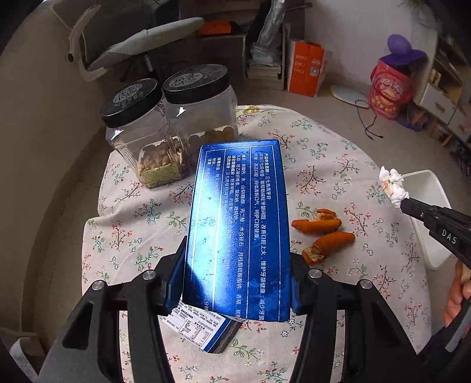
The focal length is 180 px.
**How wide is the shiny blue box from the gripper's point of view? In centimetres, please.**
5.4 cm

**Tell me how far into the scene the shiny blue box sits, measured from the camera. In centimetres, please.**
8.9 cm

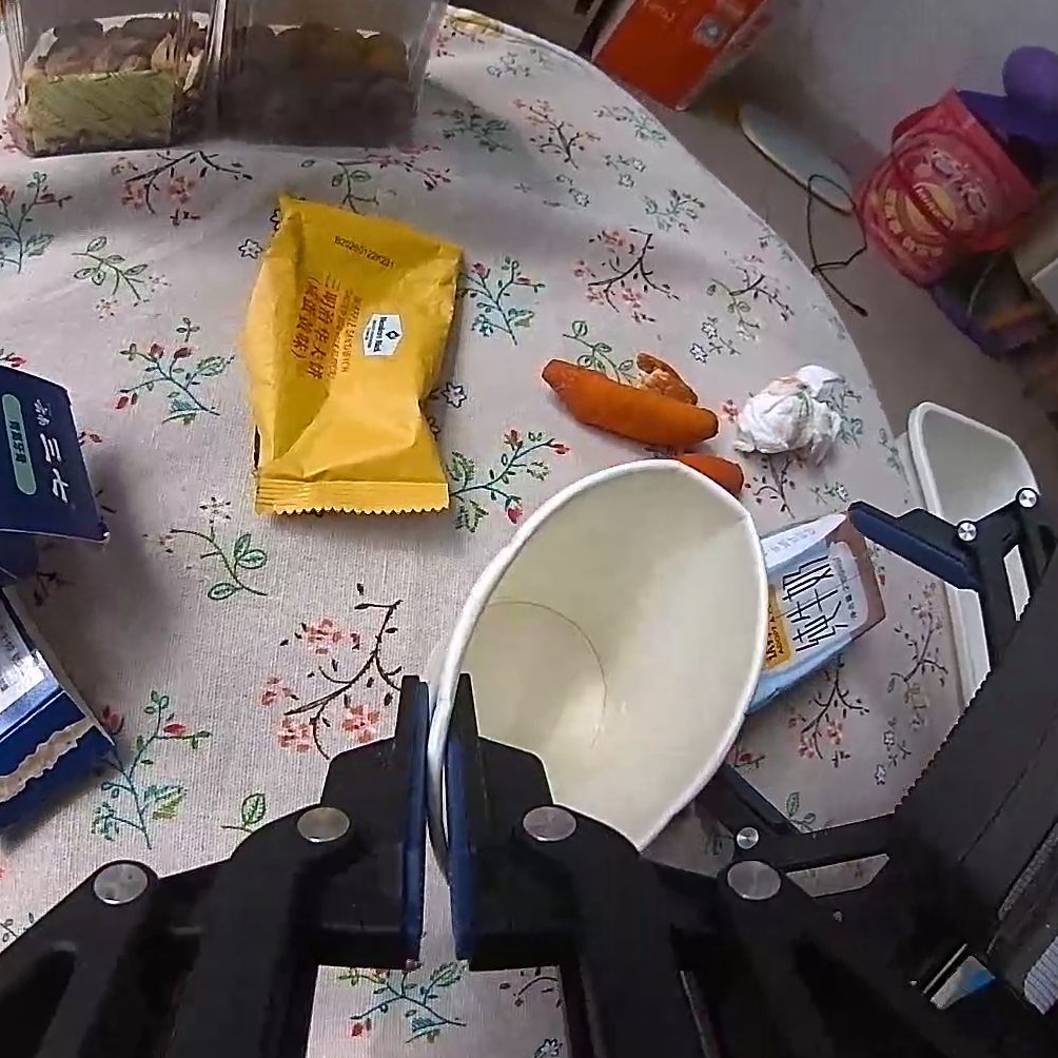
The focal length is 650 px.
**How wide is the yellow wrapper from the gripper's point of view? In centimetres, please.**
6.4 cm

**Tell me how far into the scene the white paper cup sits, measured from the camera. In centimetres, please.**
14.8 cm

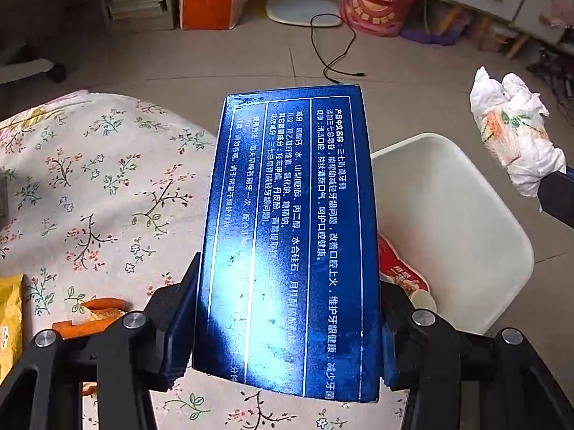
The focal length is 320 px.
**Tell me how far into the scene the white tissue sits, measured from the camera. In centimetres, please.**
9.7 cm

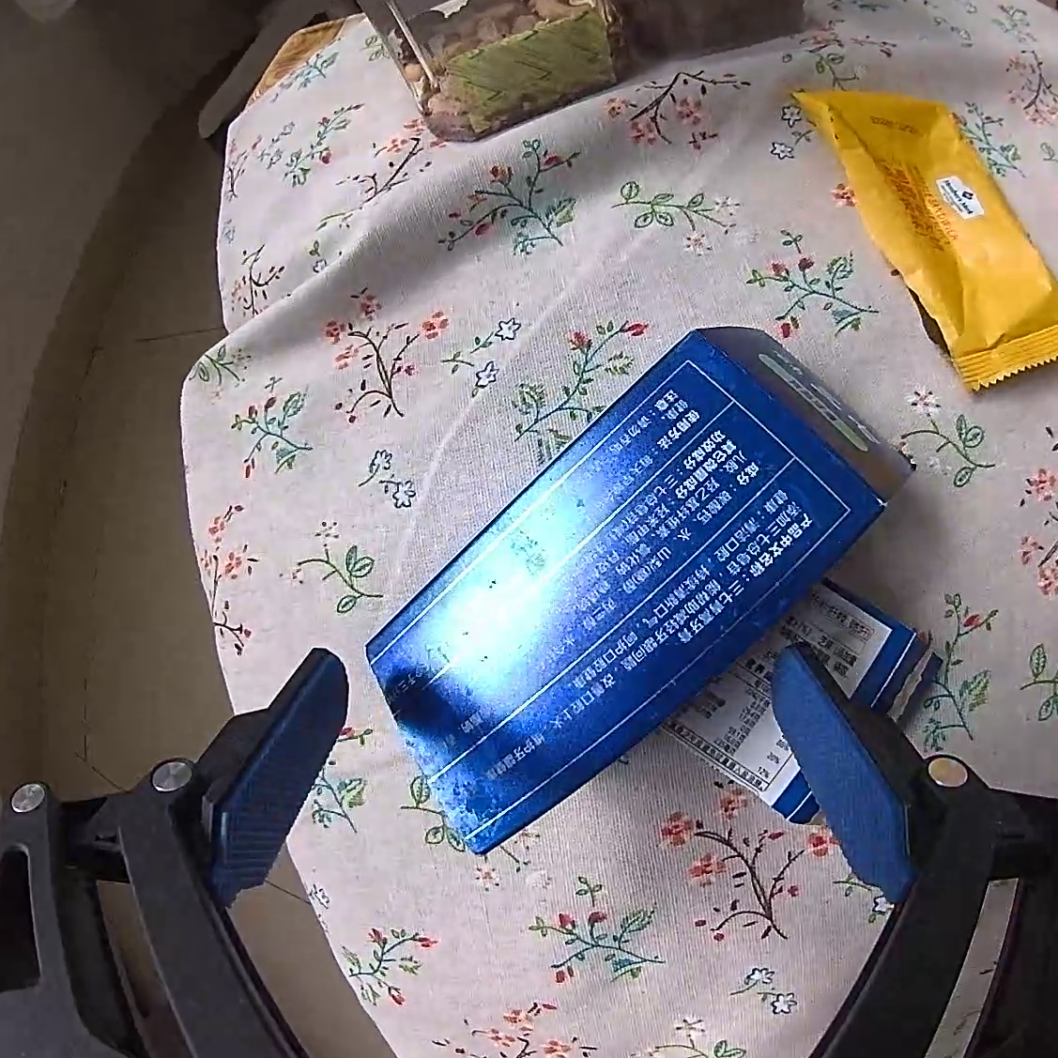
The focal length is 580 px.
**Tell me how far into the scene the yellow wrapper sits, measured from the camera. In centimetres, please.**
15.1 cm

